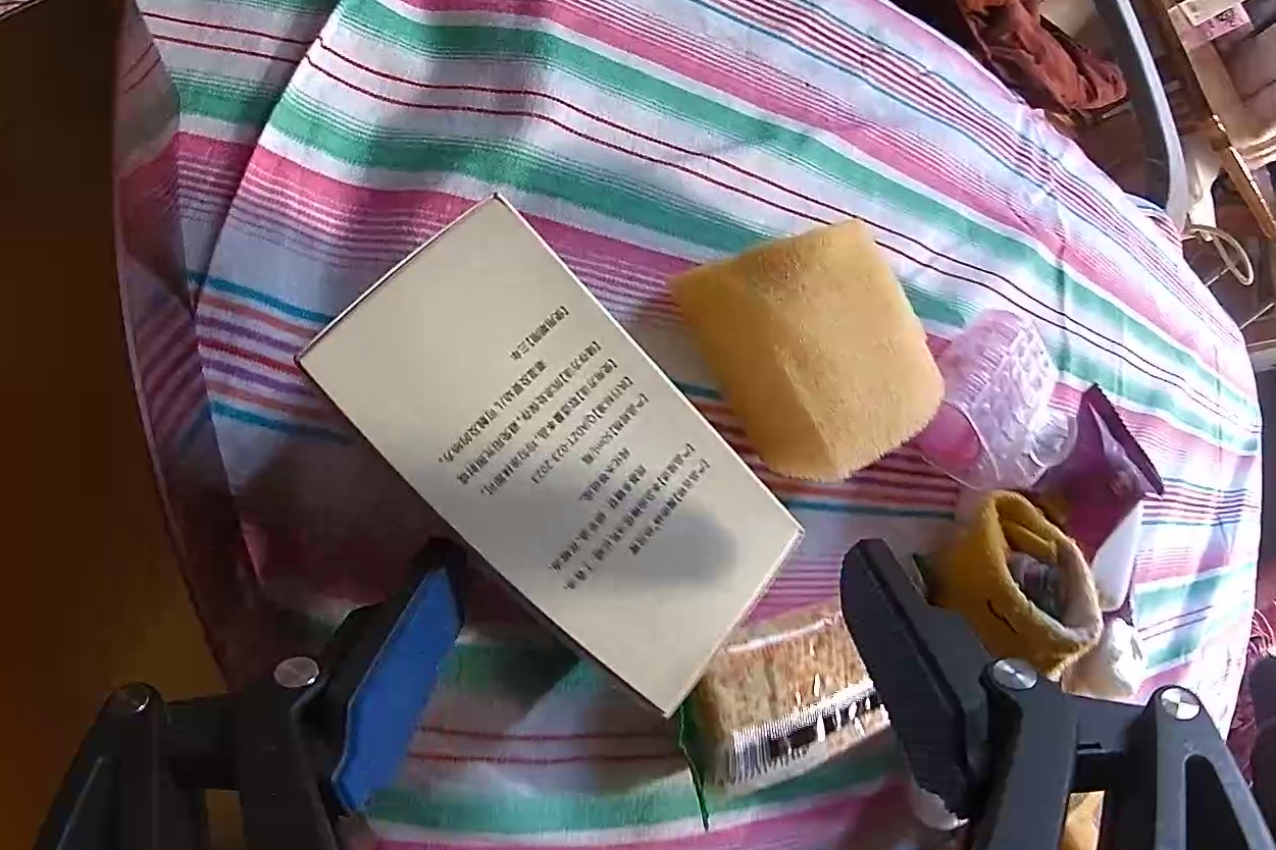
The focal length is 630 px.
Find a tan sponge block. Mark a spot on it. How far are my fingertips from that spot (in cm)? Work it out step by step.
Where the fingertips would meet: pixel (652, 539), depth ≈ 13.1 cm
Tan sponge block: pixel (806, 328), depth ≈ 16.0 cm
Forward = object depth - fingertip depth = 16.0 - 13.1 = 2.9 cm
Right of the fingertips ≈ 4.0 cm
Down from the fingertips ≈ -4.7 cm
Total distance = sqrt(forward^2 + right^2 + down^2) = sqrt(2.9^2 + 4.0^2 + (-4.7)^2) = 6.8 cm
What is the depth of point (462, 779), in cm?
13.5
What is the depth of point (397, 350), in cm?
10.1
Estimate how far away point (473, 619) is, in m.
0.146
